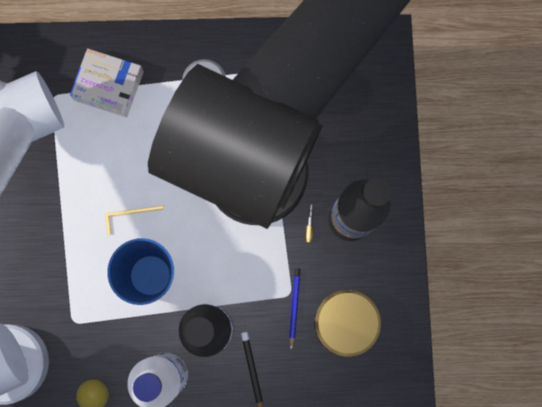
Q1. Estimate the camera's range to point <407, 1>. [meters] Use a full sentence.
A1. The distance between the camera and point <407, 1> comes out to 0.767 m.

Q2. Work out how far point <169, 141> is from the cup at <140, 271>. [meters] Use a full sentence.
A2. The real-world distance between point <169, 141> and the cup at <140, 271> is approximately 0.436 m.

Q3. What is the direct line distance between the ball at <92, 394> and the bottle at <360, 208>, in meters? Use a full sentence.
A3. Between the ball at <92, 394> and the bottle at <360, 208>, the distance is 0.413 m.

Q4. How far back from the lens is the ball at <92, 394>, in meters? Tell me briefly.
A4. The scene depth at the ball at <92, 394> is 0.972 m.

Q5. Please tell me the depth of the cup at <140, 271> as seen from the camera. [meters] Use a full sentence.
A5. In this image, the depth of the cup at <140, 271> is roughly 1.031 m.

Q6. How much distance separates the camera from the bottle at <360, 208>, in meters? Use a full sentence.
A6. Seen from the camera, the bottle at <360, 208> lies at a depth of 0.871 m.

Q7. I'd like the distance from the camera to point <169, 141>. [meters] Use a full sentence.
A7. From the viewpoint of this photo, point <169, 141> is 0.628 m away.

